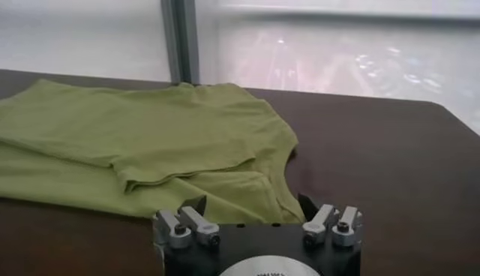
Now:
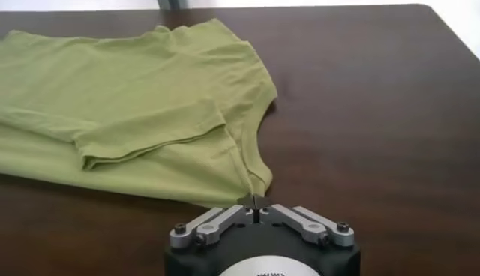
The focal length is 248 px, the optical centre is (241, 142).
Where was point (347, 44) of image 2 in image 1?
[366, 134]
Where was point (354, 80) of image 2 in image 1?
[382, 176]
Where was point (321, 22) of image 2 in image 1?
[334, 109]
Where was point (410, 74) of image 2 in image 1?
[444, 174]
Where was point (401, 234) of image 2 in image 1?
out of view
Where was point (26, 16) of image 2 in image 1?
[37, 76]
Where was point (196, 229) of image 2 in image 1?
on the gripper
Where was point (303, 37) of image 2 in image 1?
[318, 123]
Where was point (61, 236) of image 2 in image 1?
out of view
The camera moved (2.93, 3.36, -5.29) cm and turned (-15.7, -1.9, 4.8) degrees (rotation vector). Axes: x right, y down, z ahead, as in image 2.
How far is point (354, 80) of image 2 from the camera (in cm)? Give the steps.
In image 1: (382, 176)
Lens distortion: small
With the camera's turn undone = (382, 176) rotated by (15.7, 1.9, -4.8) degrees = (394, 95)
Shift in x = 394 - 354 = 40 px
Pixels from centre = 394 - 241 = 153 px
Depth = (focal length × move right - pixels from centre × move ahead) / shift = (248 × 2.93 - 153 × (-5.29)) / 40 = (726.64 - (-809.37)) / 40 = 1536.01 / 40 = 38.4 cm
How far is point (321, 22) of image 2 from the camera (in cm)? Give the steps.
In image 1: (334, 109)
Lens distortion: small
With the camera's turn undone = (334, 109) rotated by (15.7, 1.9, -4.8) degrees = (345, 25)
Shift in x = 345 - 321 = 24 px
Pixels from centre = 345 - 241 = 104 px
Depth = (focal length × move right - pixels from centre × move ahead) / shift = (248 × 2.93 - 104 × (-5.29)) / 24 = (726.64 - (-550.16)) / 24 = 1276.8 / 24 = 53.2 cm
